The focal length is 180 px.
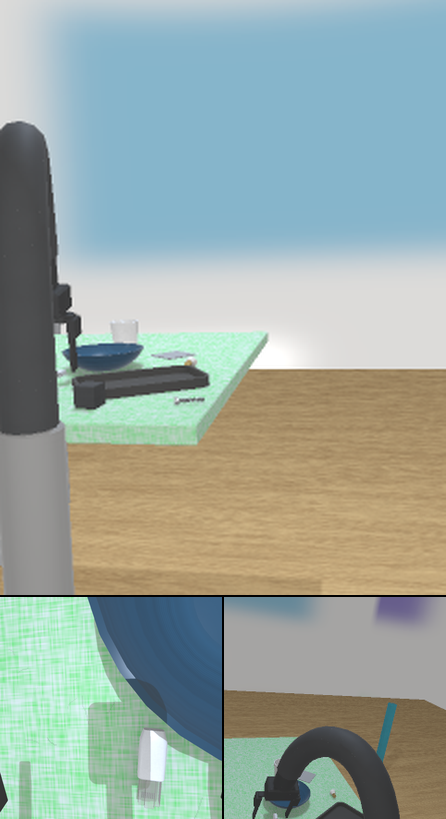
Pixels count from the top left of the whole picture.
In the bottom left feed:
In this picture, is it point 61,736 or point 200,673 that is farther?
point 61,736

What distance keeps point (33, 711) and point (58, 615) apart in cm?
6.1

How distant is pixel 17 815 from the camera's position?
11.6cm

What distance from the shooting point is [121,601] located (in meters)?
0.074

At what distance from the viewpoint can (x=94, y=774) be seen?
0.108 metres

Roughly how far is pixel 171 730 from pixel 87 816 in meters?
0.074

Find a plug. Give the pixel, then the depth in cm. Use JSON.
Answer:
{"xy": [151, 766], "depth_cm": 9.2}

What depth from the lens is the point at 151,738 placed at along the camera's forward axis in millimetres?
92

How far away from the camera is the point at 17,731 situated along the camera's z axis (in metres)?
0.113

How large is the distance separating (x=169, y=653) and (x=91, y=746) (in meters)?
0.068

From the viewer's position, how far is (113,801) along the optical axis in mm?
107

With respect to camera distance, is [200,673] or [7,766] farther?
[7,766]

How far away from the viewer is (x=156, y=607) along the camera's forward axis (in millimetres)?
88

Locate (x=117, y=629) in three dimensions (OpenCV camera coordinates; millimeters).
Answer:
(3, -31, 68)

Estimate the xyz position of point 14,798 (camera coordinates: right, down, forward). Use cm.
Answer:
(-6.3, 5.9, 11.6)

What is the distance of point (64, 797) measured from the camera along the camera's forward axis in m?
0.111

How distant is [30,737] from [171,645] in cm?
9.9
